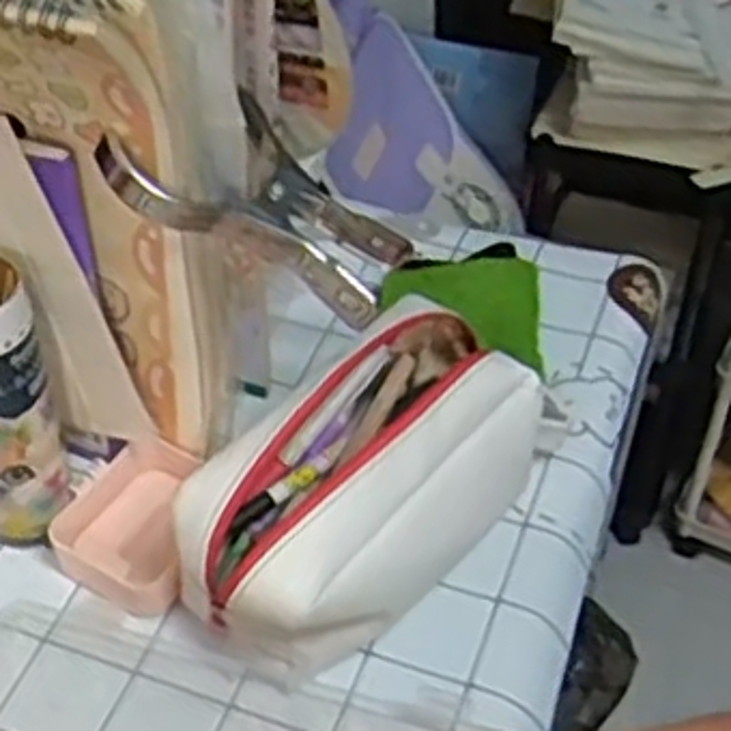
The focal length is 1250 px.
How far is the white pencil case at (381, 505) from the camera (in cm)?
59.6
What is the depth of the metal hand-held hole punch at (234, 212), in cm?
54.8
